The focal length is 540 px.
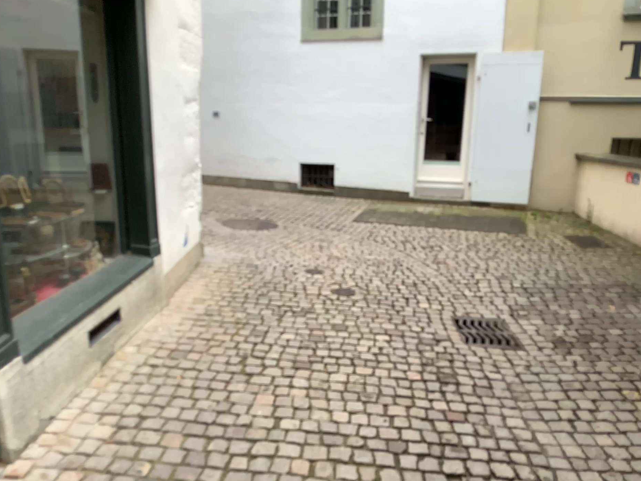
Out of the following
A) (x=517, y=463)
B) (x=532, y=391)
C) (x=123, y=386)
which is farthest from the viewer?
(x=532, y=391)

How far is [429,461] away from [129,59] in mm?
2907

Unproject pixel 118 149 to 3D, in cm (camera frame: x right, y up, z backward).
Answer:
(-132, 59, -354)

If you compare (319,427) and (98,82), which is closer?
(319,427)

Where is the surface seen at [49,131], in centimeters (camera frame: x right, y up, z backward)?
(-174, 70, -348)

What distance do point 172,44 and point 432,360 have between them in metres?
3.00

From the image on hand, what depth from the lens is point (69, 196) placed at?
11.6ft

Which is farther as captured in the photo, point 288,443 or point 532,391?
point 532,391

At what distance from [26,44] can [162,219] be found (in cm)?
144

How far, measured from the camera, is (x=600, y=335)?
3.82m

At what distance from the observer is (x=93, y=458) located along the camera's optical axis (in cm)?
220

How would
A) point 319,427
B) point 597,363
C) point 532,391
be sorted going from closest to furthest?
point 319,427
point 532,391
point 597,363

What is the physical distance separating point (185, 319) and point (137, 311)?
14.5 inches

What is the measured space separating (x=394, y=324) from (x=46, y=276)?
2.27 meters

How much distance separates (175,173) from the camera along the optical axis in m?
4.40

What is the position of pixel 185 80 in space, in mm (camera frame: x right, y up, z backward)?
(-1140, 1354, -4594)

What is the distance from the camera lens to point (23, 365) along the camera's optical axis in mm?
2278

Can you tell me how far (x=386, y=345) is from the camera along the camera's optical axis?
353cm

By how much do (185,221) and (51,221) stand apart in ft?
4.72

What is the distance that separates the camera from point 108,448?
7.46ft

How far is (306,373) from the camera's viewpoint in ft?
10.1

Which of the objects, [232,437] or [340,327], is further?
[340,327]

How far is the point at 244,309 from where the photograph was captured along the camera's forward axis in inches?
158
